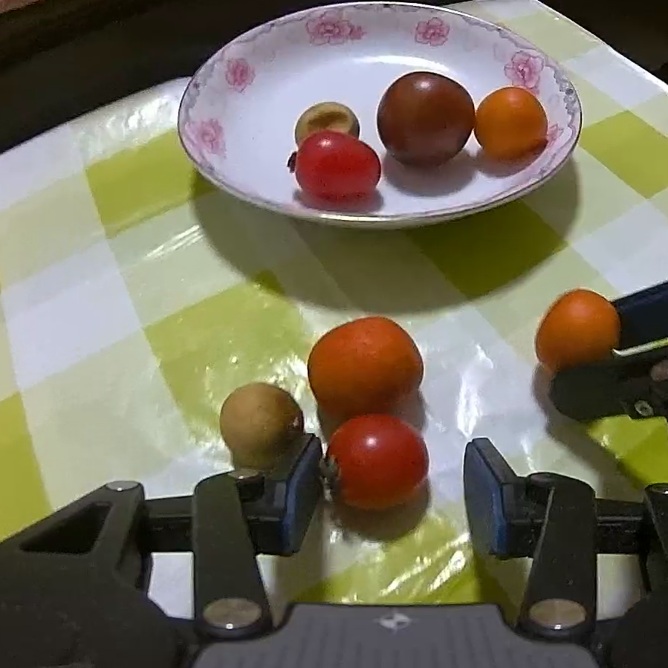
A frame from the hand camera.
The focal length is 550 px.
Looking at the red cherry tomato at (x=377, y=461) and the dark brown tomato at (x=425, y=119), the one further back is the dark brown tomato.
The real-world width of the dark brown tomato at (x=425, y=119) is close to 4 centimeters.
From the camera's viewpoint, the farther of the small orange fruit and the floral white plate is the floral white plate.
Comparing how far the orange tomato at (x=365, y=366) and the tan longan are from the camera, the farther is the tan longan.
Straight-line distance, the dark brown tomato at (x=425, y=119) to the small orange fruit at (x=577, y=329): 11 centimeters.
